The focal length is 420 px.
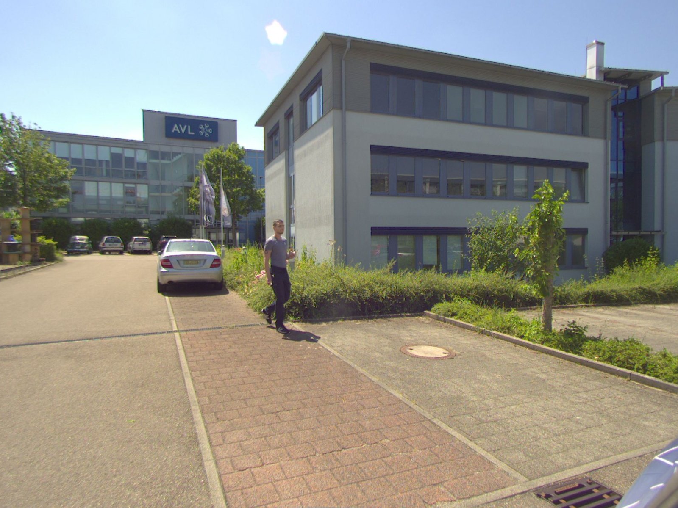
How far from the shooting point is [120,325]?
694 centimetres

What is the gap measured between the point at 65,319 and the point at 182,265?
12.1ft

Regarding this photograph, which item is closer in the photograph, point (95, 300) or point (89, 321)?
point (89, 321)

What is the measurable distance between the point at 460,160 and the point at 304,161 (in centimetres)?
718

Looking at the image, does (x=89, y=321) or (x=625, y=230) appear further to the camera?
(x=625, y=230)

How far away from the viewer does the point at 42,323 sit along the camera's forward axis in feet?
23.4

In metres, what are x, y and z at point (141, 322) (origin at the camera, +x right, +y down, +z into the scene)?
(-3.38, 1.13, 7.17)

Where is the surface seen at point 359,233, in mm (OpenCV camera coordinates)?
(844, -806, 16794)

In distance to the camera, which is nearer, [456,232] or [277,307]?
[277,307]

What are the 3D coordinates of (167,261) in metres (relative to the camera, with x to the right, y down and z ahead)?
(-4.49, 0.18, 10.92)

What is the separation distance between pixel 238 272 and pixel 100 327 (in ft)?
17.7

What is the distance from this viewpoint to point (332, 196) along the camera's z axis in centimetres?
1652

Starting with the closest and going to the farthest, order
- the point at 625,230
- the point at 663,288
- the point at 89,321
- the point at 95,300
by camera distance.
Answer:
the point at 89,321
the point at 95,300
the point at 663,288
the point at 625,230

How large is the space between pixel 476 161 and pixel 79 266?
65.7 ft

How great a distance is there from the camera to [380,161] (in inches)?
683

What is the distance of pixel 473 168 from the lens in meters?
19.1

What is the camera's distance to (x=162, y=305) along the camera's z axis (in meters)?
8.92

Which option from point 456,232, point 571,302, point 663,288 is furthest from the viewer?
point 456,232

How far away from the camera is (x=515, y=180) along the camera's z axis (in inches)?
780

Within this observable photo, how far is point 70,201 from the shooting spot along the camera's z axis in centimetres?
4137

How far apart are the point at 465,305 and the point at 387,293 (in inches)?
58.2

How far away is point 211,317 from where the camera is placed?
7.67 meters

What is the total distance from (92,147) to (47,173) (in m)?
10.6
